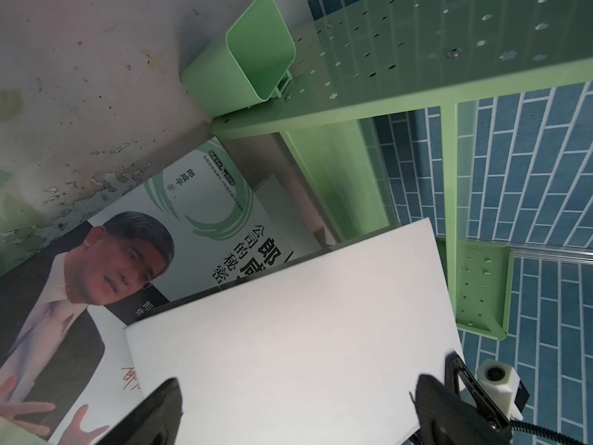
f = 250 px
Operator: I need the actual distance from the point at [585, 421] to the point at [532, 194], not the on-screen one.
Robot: 51.1 centimeters
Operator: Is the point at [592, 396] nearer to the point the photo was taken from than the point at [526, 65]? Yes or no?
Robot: No
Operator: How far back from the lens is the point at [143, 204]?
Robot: 23.8 centimeters
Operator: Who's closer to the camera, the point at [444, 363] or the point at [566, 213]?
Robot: The point at [444, 363]
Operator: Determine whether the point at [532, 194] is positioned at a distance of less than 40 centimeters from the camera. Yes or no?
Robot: No
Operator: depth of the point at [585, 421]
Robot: 54.2 centimeters
